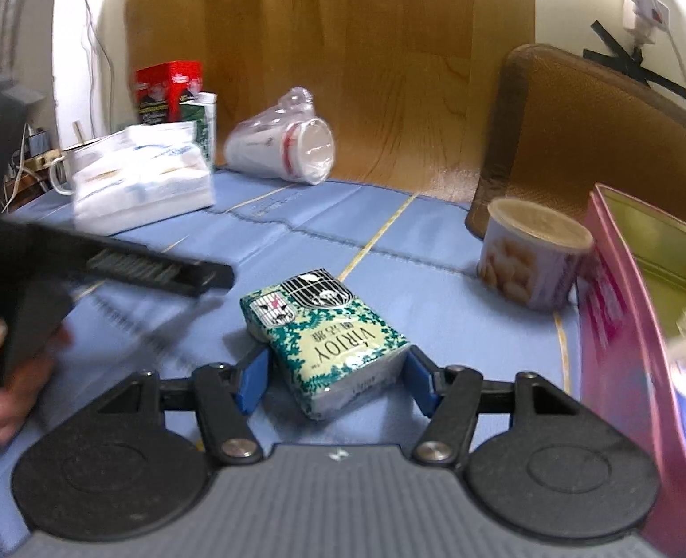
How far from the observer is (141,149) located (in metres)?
0.263

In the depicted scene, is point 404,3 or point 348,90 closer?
point 404,3

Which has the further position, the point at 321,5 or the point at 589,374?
the point at 321,5

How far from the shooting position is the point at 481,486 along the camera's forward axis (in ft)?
0.145

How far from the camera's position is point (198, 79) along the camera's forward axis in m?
0.401

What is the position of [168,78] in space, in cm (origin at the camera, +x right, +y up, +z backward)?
(-24.2, 27.8, -34.7)

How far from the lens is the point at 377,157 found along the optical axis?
1.358 feet

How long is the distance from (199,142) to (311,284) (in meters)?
0.368

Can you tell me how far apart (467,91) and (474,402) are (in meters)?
0.398

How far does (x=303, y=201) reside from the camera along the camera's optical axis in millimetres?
330

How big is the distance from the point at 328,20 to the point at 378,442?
0.471m

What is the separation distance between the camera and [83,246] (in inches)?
3.67

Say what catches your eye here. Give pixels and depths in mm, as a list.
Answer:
- blue cloth (390,256): 239 mm
- small green-and-white Virjoy tissue pack (327,340): 115 mm

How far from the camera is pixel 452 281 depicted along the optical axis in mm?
214

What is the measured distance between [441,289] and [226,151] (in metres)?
0.364

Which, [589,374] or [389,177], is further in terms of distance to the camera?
[389,177]

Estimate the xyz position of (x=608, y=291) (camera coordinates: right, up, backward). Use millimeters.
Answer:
(148, -8, -139)

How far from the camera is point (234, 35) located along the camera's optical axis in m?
0.386
